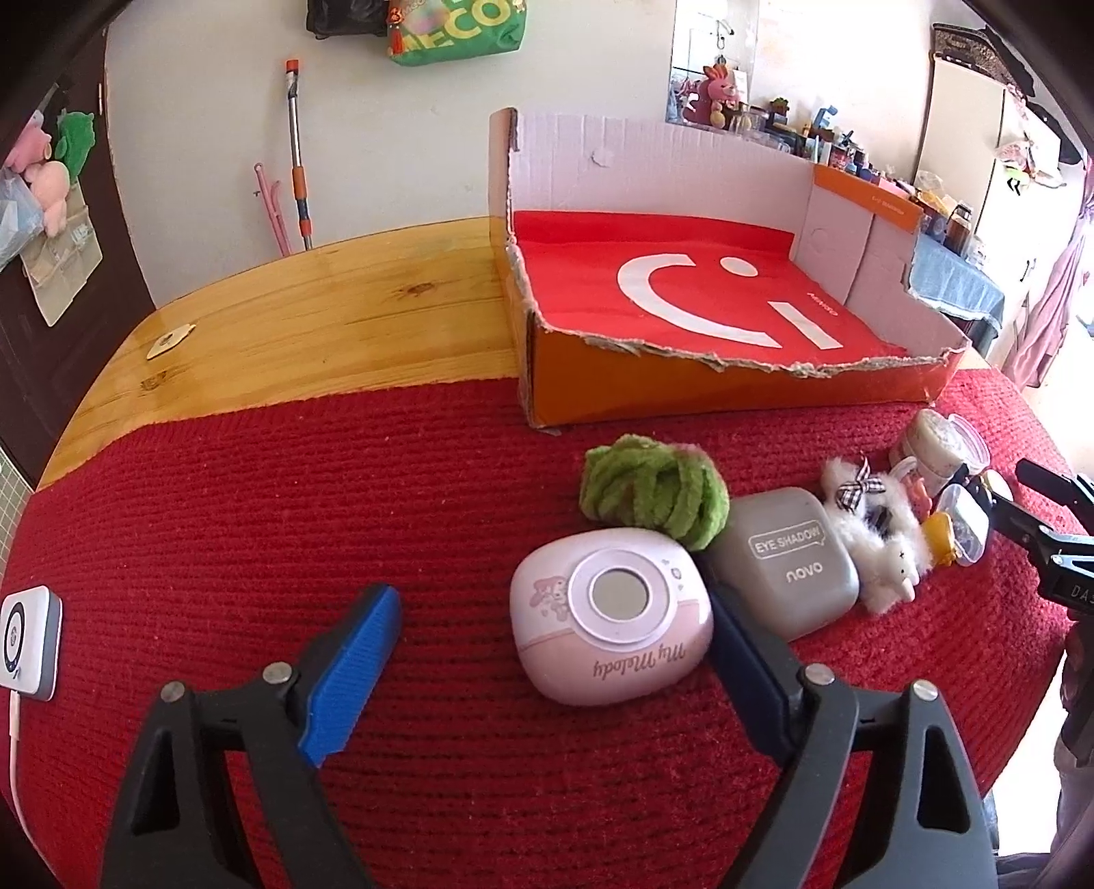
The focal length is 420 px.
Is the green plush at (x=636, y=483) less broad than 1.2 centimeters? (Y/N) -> N.
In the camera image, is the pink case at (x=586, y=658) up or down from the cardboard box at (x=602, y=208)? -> Down.
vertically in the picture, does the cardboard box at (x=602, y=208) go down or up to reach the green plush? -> Down.
